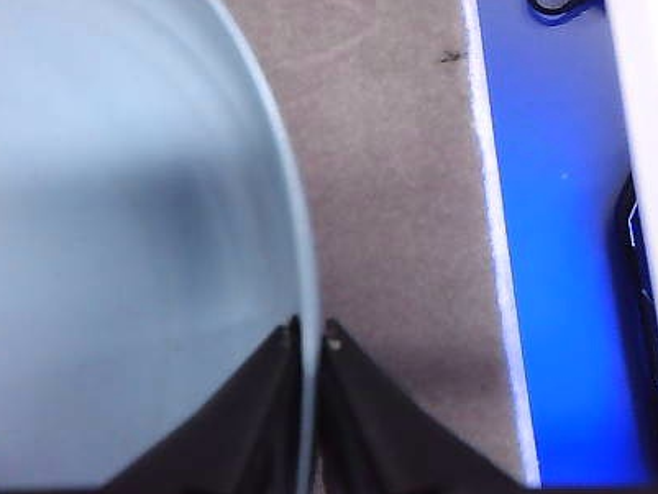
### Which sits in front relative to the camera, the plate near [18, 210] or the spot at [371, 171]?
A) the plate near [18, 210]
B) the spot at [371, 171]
A) the plate near [18, 210]

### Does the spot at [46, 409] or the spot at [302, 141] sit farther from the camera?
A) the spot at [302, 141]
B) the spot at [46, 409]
A) the spot at [302, 141]

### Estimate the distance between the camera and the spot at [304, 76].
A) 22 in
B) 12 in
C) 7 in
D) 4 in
B) 12 in

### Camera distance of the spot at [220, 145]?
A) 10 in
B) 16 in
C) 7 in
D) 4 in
C) 7 in

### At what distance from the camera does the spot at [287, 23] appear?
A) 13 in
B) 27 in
A) 13 in

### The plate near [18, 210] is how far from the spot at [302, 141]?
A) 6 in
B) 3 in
A) 6 in

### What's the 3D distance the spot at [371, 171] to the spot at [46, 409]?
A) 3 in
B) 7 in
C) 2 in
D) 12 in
B) 7 in

